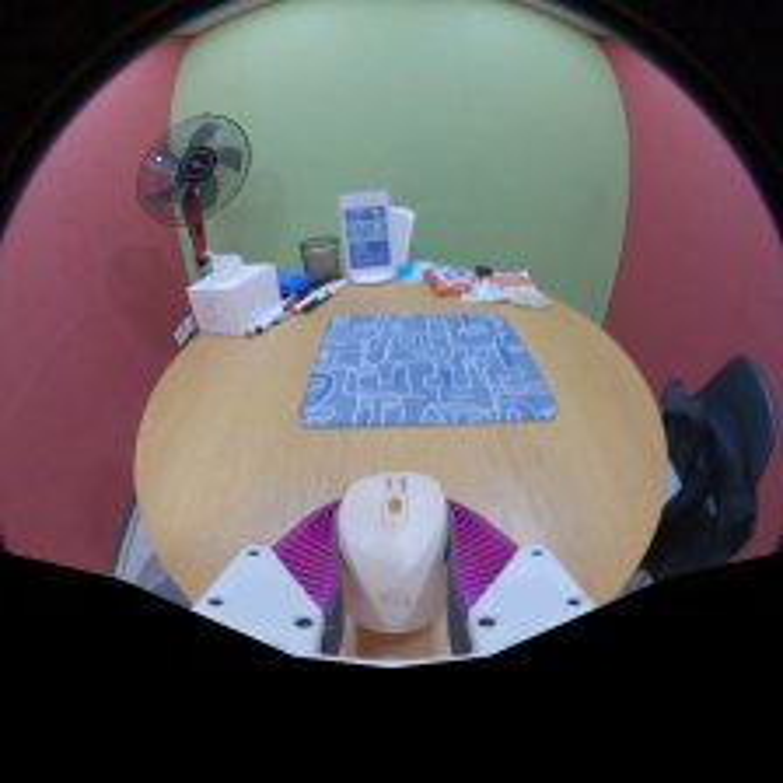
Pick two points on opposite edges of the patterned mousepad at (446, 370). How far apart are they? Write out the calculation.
Physical size ≈ 29.9 cm
Endpoints: (312, 370), (536, 370)
Apparent size = 536 − 312 = 224 px
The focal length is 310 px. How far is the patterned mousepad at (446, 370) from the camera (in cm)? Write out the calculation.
Distance from the camera = focal length × physical size / apparent size = 310 × 29.9 / 224 = 41.4 cm
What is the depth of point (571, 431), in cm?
30.1
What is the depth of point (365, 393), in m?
0.35
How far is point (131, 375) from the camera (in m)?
0.97
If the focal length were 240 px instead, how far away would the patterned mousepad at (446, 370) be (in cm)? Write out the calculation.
Distance from the camera = focal length × physical size / apparent size = 240 × 29.9 / 224 = 32.0 cm
